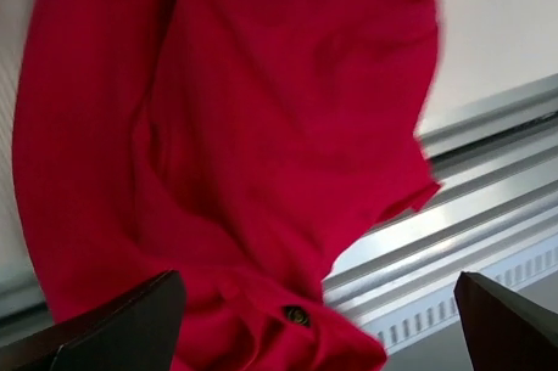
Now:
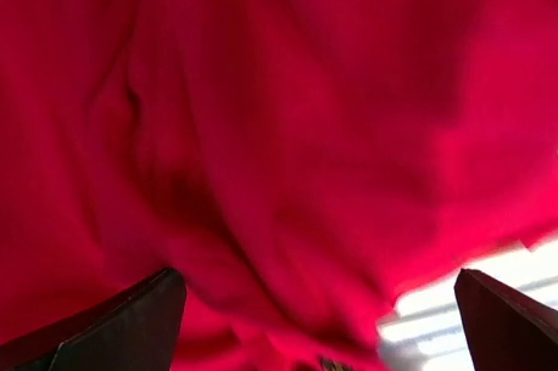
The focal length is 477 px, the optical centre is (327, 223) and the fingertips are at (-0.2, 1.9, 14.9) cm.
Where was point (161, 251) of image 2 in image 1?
[176, 228]
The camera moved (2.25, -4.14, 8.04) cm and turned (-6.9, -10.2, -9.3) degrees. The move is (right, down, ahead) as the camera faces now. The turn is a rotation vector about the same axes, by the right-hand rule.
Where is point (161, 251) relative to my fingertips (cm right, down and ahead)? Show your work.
Match in image 1: (176, 228)
Lens distortion: small
With the camera's turn undone = (176, 228) rotated by (6.9, 10.2, 9.3) degrees = (270, 154)
Disparity in x = 270 - 161 = 109 px
Pixels from centre = 270 - 327 = -57 px
Depth = (focal length * move right - pixels from centre * move ahead) / disparity = (477 * 2.25 - (-57) * 8.04) / 109 = (1073.25 - (-458.28)) / 109 = 1531.53 / 109 = 14.1 cm
Right of the camera = (x - centre x) * depth / focal length = (161 - 327) * 14.1 / 477 = -4.9 cm
Down from the camera = (y - centre y) * depth / focal length = (251 - 223) * 14.1 / 477 = 0.8 cm
From the fingertips = (right, down, depth) - fingertips = (-4.9, 0.8, 14.1) - (-0.2, 1.9, 14.9) = (-4.7, -1.1, -0.8) cm
Is that point where the fingertips would close? maybe
